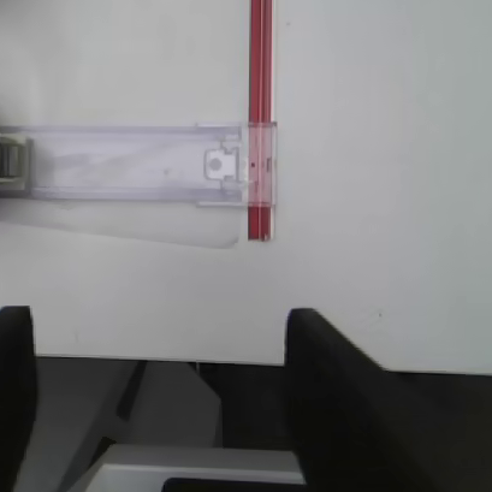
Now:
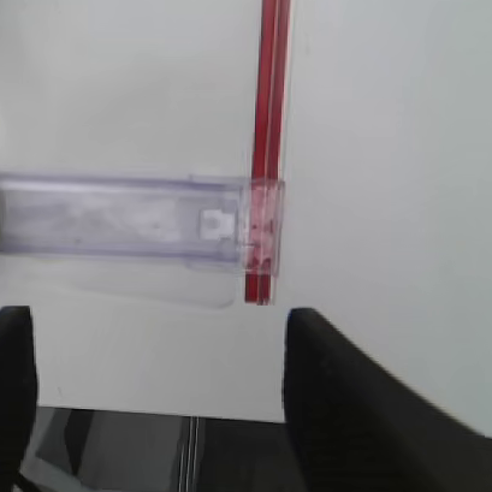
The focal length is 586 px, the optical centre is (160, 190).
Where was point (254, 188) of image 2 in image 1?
[251, 130]
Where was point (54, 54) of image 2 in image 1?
[83, 27]
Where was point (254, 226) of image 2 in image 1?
[253, 164]
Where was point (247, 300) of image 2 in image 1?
[250, 237]
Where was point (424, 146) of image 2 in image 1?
[391, 88]
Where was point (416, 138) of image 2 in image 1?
[384, 82]
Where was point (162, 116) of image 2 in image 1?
[171, 73]
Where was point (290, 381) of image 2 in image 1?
on the gripper
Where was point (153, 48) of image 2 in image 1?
[162, 19]
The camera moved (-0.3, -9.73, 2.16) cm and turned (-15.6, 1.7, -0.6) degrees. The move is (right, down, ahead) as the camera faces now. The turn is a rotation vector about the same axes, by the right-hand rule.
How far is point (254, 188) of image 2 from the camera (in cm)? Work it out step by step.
In image 1: (251, 130)
Lens distortion: small
With the camera's turn undone = (251, 130) rotated by (15.6, -1.7, 0.6) degrees = (240, -39)
Disparity in y = -39 - 188 = -227 px
Pixels from centre = -39 - 190 = -229 px
Depth = (focal length * move down - pixels from centre * move ahead) / disparity = (586 * (-9.73) - (-229) * 2.16) / (-227) = (-5701.78 - (-494.64)) / (-227) = -5207.14 / (-227) = 22.9 cm
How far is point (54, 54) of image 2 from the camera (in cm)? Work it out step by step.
In image 1: (83, 27)
Lens distortion: small
With the camera's turn undone = (83, 27) rotated by (15.6, -1.7, 0.6) degrees = (57, -166)
Disparity in y = -166 - 54 = -220 px
Pixels from centre = -166 - 190 = -356 px
Depth = (focal length * move down - pixels from centre * move ahead) / disparity = (586 * (-9.73) - (-356) * 2.16) / (-220) = (-5701.78 - (-768.96)) / (-220) = -4932.82 / (-220) = 22.4 cm
